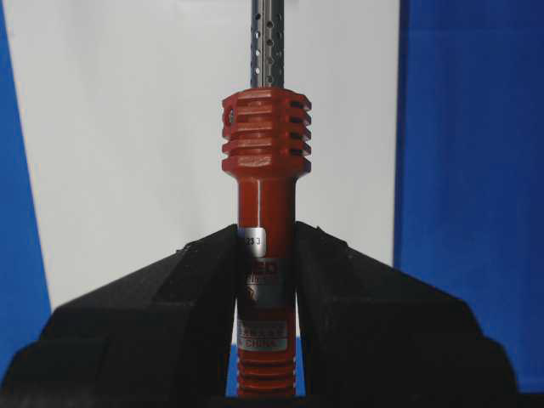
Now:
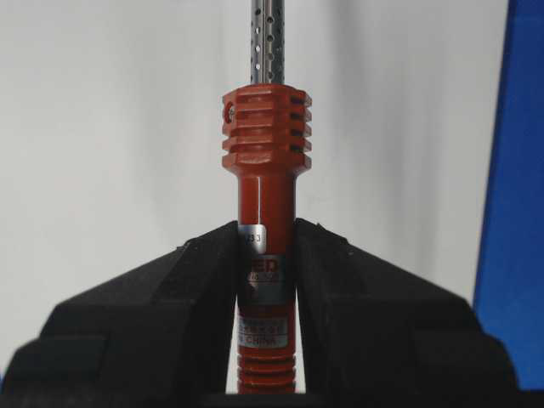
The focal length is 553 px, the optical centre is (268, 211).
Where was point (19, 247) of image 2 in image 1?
[66, 195]
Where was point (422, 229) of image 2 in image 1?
[354, 182]
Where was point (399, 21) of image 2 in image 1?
[328, 35]
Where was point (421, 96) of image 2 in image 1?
[346, 86]
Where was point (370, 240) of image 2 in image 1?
[317, 190]
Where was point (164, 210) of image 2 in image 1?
[170, 167]
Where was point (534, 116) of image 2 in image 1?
[427, 100]
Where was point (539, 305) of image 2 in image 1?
[445, 242]
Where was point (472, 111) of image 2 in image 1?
[382, 96]
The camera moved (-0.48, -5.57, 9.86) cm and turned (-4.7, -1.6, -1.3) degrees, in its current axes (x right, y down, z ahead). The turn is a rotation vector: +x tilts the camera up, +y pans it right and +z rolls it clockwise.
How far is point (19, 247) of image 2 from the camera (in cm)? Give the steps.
Same point in image 1: (66, 195)
Lens distortion: small
Without the rotation = (66, 195) rotated by (4.7, 1.6, 1.3) degrees = (83, 145)
Shift in y = 145 - 247 = -102 px
Pixels from centre = 145 - 211 = -66 px
Depth = (focal length × move down - pixels from centre × move ahead) / shift = (553 × (-5.57) - (-66) × 9.86) / (-102) = (-3080.21 - (-650.76)) / (-102) = -2429.45 / (-102) = 23.8 cm
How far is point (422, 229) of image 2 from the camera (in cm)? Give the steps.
Same point in image 1: (354, 182)
Lens distortion: small
Without the rotation = (354, 182) rotated by (4.7, 1.6, 1.3) degrees = (372, 138)
Shift in y = 138 - 229 = -91 px
Pixels from centre = 138 - 211 = -73 px
Depth = (focal length × move down - pixels from centre × move ahead) / shift = (553 × (-5.57) - (-73) × 9.86) / (-91) = (-3080.21 - (-719.78)) / (-91) = -2360.43 / (-91) = 25.9 cm
